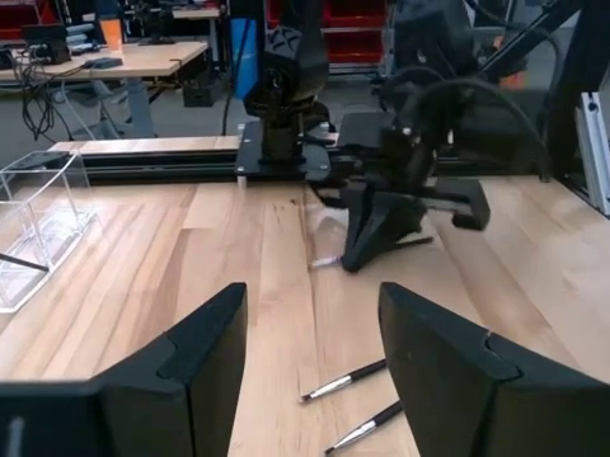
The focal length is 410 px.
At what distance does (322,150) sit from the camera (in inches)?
22.91

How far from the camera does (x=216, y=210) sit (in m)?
0.490

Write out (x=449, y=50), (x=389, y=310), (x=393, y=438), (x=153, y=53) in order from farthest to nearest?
(x=153, y=53), (x=449, y=50), (x=393, y=438), (x=389, y=310)

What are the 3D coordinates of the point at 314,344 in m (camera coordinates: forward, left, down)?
(0.316, -0.007, 0.089)

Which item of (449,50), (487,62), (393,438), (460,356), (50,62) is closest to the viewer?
(460,356)

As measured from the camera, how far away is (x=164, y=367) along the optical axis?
0.062 meters

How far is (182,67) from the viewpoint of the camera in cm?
182.3

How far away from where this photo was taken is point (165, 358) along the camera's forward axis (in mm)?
65

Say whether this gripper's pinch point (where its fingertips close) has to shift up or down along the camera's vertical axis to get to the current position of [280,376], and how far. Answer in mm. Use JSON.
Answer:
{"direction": "down", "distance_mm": 85}

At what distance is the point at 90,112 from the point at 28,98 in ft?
2.962

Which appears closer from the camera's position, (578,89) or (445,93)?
(445,93)

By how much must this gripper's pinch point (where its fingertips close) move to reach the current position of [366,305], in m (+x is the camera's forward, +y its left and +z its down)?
(0.245, -0.049, 0.046)

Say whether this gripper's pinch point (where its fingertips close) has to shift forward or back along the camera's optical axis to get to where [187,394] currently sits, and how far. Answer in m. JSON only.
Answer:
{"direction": "back", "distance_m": 0.053}

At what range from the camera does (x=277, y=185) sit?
548 millimetres

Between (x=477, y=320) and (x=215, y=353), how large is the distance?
12.39 inches

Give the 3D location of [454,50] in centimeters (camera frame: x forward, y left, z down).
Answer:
(37.3, -13.1, -15.8)

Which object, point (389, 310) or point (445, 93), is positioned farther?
point (445, 93)

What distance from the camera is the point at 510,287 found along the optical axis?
14.83 inches

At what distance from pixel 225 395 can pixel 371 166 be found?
33.2 centimetres

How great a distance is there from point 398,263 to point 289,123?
23.3cm

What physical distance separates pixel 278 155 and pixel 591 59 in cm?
38.6

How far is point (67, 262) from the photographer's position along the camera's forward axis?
0.400 metres

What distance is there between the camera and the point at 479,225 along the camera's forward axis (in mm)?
357

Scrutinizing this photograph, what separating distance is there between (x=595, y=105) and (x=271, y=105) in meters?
0.391

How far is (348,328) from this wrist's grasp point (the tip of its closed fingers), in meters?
0.231

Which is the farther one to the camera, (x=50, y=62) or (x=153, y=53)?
(x=153, y=53)

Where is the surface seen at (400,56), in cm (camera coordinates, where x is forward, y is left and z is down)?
(39.3, -8.9, -16.2)
